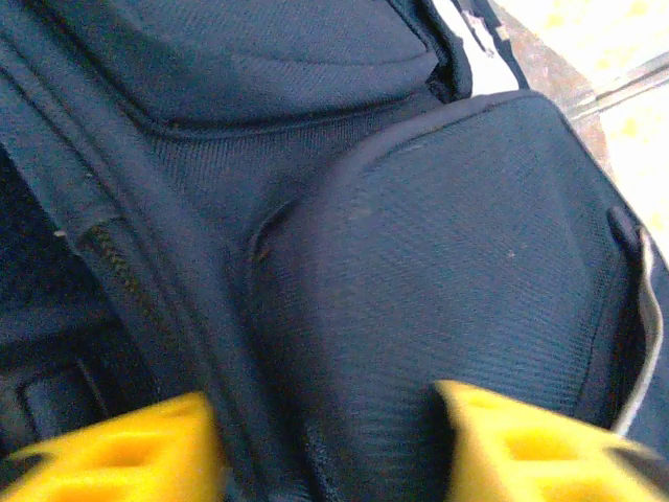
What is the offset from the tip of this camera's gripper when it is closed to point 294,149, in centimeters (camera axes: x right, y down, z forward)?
(-1.1, -6.3, 2.0)

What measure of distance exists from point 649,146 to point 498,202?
1.982 ft

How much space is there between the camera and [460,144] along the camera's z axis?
0.445 ft

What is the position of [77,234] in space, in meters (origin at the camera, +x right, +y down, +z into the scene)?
(-0.045, -0.003, 0.073)

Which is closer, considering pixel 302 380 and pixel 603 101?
pixel 302 380

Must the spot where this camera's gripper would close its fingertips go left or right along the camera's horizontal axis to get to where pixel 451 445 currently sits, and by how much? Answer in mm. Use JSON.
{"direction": "right", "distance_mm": 23}

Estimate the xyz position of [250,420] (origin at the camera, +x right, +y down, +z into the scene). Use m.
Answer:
(-0.014, 0.031, 0.075)

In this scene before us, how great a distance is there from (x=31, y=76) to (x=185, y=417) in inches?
2.65

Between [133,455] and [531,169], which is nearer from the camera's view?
[133,455]

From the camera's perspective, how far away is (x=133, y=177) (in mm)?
75

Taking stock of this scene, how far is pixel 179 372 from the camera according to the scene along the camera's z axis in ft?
0.257

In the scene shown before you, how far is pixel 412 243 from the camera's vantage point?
105 mm

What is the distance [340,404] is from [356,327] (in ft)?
0.050

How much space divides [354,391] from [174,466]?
1.31 inches

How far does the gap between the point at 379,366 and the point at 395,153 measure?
57 millimetres

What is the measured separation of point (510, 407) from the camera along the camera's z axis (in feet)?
0.252

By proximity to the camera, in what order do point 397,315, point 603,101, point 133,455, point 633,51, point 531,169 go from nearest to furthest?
point 133,455, point 397,315, point 531,169, point 633,51, point 603,101

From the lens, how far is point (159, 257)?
74mm

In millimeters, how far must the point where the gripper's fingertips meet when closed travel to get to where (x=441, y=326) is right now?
33

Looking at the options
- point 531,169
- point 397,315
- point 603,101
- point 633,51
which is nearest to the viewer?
point 397,315

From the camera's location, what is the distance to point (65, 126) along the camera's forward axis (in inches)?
2.88

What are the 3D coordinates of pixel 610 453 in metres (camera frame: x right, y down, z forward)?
(0.042, 0.030, 0.061)

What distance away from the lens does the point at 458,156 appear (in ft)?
0.434

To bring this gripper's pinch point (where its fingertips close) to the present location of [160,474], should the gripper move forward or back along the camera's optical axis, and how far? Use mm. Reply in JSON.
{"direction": "back", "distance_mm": 34}

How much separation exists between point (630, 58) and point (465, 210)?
2.010 feet

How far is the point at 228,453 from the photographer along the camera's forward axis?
7.5 centimetres

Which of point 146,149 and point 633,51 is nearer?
point 146,149
